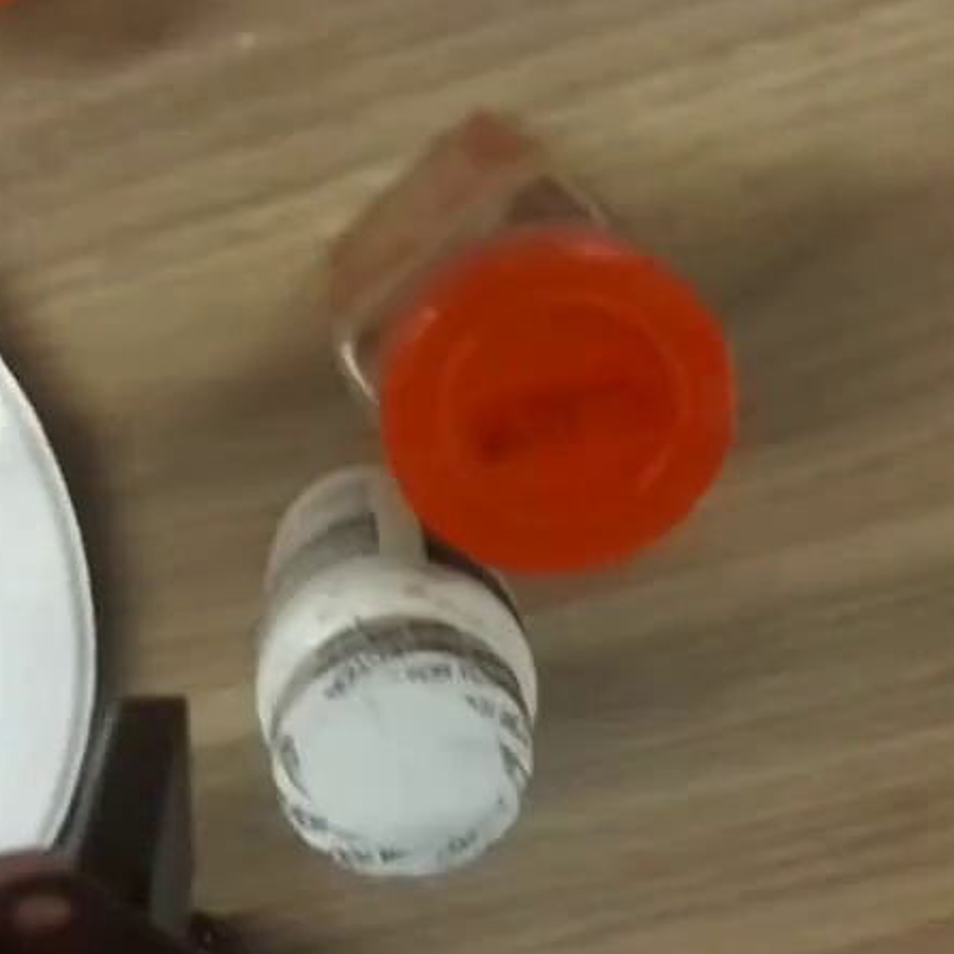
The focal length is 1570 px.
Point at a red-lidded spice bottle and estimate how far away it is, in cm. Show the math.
Location: (534, 350)
Edge pixels: (401, 487), (639, 249)
Span in the image = √((639 - 401)² + (487 - 249)²) = 337 px
Real span ≈ 4.0 cm
Depth = focal length × real span / span in the image = 1570 × 4.0 / 337 = 18.6 cm
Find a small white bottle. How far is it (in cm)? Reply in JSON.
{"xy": [391, 661], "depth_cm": 22.9}
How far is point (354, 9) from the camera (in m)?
0.278
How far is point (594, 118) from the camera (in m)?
0.285
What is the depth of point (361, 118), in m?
0.285
